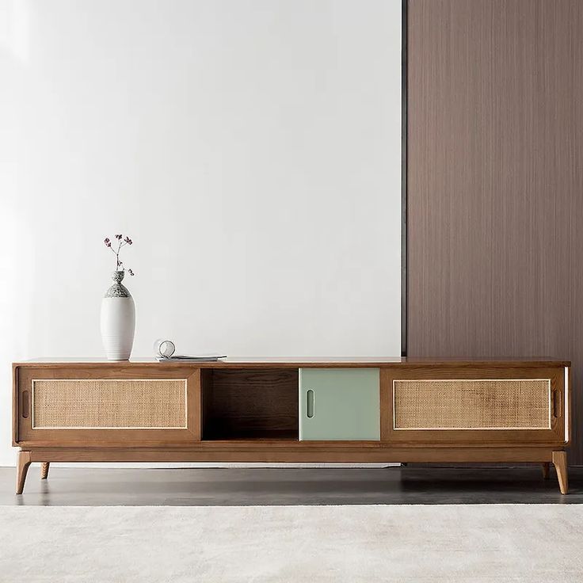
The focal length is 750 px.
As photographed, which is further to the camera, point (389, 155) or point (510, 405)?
point (389, 155)

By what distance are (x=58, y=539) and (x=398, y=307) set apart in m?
1.82

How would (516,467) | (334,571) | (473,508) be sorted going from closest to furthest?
1. (334,571)
2. (473,508)
3. (516,467)

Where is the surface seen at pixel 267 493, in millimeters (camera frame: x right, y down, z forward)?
(-96, 801, 2975)

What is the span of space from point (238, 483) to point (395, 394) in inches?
30.9

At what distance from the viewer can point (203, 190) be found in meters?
3.50

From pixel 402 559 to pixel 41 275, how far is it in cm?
218

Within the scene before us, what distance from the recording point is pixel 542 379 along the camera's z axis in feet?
9.53

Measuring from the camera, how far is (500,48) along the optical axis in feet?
11.4

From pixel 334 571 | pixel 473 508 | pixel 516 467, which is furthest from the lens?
pixel 516 467

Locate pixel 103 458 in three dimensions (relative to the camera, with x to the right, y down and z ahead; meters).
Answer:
(-0.74, 0.65, 2.93)

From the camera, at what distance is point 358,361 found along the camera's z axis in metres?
2.94

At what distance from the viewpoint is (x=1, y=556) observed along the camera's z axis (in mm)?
2168

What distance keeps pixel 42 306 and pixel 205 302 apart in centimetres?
77

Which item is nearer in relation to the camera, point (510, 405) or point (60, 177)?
point (510, 405)

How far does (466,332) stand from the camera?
3455 millimetres

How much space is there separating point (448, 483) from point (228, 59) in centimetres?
215

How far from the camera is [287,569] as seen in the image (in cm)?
206

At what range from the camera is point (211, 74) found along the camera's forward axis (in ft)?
11.5

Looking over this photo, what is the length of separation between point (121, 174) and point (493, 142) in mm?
1744

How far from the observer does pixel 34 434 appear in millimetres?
2930

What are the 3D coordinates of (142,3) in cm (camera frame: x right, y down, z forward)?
(-70, -135, 352)

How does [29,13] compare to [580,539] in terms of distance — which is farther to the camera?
[29,13]
